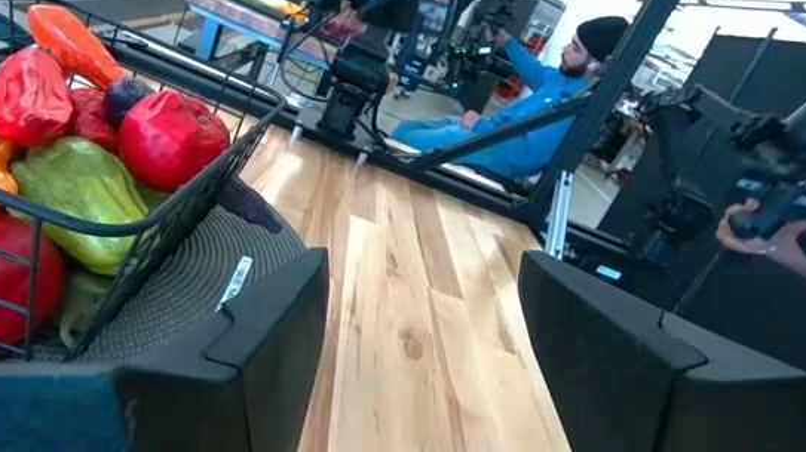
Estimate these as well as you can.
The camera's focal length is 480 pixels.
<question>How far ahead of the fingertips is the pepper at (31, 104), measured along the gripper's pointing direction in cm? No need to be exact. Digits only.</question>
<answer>17</answer>
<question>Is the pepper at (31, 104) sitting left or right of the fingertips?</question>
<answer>left</answer>
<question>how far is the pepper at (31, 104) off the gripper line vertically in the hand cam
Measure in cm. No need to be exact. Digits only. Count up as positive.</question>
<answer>+1</answer>
